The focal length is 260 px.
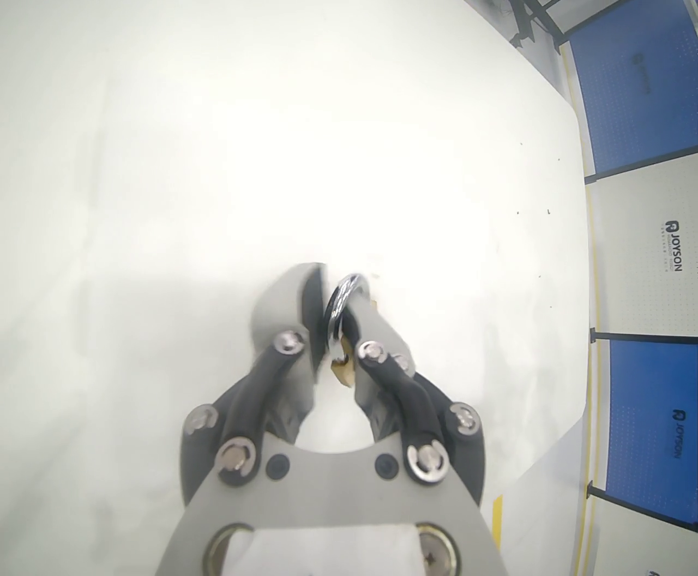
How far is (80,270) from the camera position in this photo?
113mm

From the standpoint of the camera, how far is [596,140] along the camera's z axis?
2.268 m

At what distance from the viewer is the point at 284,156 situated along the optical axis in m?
0.164

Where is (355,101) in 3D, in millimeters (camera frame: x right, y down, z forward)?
(13, -142, 194)

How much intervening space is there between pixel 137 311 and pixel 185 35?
154 mm

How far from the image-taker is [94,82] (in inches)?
4.48

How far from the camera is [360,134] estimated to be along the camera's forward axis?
196 mm

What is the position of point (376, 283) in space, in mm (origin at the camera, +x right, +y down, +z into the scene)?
(29, -3, 199)

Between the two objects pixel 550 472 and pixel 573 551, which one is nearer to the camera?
pixel 550 472

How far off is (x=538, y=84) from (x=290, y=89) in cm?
45.5

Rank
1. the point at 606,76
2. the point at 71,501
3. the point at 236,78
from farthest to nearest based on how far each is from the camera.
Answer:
1. the point at 606,76
2. the point at 236,78
3. the point at 71,501

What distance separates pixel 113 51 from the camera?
0.117 meters

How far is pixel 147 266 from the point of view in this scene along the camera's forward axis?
12.7cm

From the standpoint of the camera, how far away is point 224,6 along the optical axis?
14.5cm

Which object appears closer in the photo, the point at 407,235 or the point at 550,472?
the point at 407,235

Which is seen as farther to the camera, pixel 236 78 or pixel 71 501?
pixel 236 78

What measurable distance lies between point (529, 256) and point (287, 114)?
0.341m

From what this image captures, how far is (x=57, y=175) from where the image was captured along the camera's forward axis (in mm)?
108

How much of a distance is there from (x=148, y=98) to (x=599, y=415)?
370.3 cm

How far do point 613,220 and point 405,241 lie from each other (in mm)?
3228

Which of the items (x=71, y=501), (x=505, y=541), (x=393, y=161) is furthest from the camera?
(x=505, y=541)

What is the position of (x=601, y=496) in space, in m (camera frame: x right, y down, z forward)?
(2.568, 2.034, 2.235)

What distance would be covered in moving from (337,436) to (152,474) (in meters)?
0.110
